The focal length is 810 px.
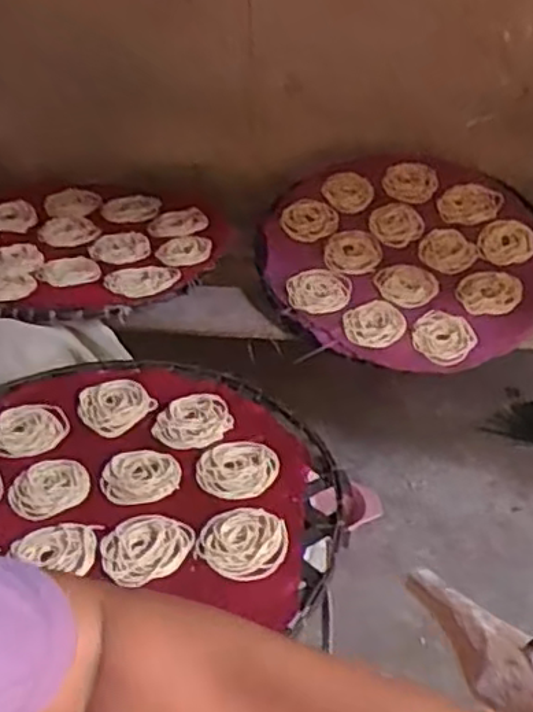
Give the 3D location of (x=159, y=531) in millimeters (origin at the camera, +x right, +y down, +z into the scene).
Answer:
(-83, 137, 628)

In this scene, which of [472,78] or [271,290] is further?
[472,78]

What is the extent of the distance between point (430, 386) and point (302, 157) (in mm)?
421

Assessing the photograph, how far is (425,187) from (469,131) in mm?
213

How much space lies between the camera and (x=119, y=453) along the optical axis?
71.6 cm

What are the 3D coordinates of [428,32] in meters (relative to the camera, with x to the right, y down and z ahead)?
(0.222, -0.441, 1.141)

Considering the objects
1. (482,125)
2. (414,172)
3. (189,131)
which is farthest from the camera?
(189,131)

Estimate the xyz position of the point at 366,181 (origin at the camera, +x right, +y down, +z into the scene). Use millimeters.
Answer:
(130, -225, 1071)

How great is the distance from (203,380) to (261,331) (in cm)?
17.2

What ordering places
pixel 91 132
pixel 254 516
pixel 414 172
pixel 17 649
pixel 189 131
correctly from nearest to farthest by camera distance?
pixel 17 649, pixel 254 516, pixel 414 172, pixel 189 131, pixel 91 132

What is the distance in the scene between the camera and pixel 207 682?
381 mm

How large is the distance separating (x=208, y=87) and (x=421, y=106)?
1.055 ft

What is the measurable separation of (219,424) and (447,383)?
69.6 cm

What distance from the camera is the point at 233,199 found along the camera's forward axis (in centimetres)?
136.5

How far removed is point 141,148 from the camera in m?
1.459

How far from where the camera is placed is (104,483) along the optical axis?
2.254ft

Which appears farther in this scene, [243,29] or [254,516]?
[243,29]

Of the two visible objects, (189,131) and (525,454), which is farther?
(189,131)

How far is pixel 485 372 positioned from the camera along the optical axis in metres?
1.362

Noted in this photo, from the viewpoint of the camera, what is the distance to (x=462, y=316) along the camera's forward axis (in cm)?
92.2

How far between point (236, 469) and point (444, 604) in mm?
216

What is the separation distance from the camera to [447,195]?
1044 millimetres

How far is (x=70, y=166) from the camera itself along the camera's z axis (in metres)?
1.613
